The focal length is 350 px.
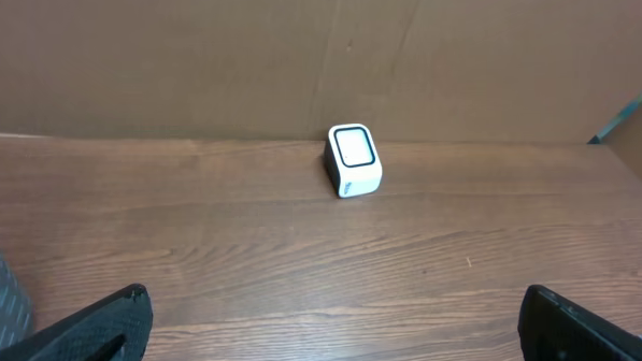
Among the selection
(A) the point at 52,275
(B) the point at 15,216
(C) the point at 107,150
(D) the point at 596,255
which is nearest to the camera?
(A) the point at 52,275

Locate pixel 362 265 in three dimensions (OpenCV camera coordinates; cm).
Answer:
(7.3, 14.7, 60.1)

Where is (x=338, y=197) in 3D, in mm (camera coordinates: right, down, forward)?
(34, 33, 691)

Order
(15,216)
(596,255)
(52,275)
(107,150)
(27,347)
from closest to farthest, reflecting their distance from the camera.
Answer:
(27,347) < (52,275) < (15,216) < (107,150) < (596,255)

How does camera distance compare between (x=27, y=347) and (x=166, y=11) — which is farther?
(x=166, y=11)

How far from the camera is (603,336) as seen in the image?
61 millimetres

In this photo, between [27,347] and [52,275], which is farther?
[52,275]

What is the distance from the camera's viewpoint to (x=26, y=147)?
639 millimetres

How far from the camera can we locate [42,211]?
0.565 meters

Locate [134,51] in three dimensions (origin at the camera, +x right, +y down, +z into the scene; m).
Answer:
(-0.305, -0.212, 0.575)

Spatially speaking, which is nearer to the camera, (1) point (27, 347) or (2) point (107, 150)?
(1) point (27, 347)

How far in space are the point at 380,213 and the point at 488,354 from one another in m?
0.293

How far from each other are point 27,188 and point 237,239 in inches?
14.08

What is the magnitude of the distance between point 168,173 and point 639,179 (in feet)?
3.840

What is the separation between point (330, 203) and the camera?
26.68 inches

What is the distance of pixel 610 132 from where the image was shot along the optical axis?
0.978 m

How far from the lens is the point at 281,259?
0.583 meters

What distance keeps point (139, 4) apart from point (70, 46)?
138mm

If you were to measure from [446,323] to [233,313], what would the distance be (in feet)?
1.103

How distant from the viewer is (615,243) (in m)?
0.742

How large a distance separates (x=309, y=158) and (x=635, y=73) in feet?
2.595

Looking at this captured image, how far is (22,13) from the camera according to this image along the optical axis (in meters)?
0.509

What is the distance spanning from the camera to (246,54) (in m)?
0.608
